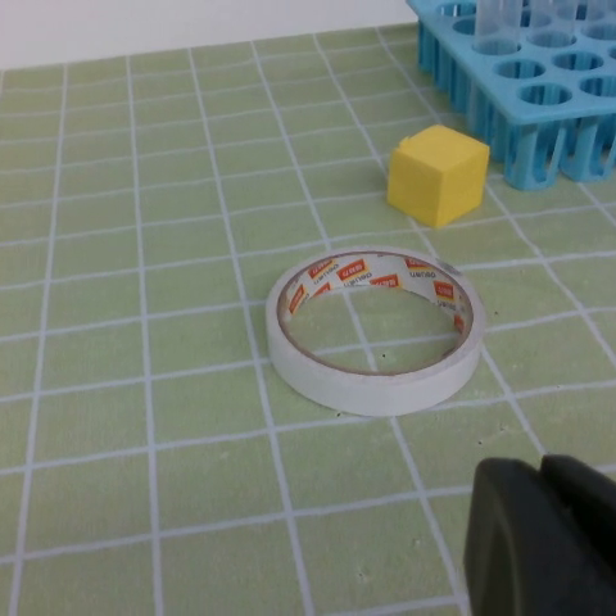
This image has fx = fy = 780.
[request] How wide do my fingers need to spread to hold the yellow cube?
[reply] Roughly 50 mm.
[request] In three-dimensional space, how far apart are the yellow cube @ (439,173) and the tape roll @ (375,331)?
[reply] Roughly 94 mm.
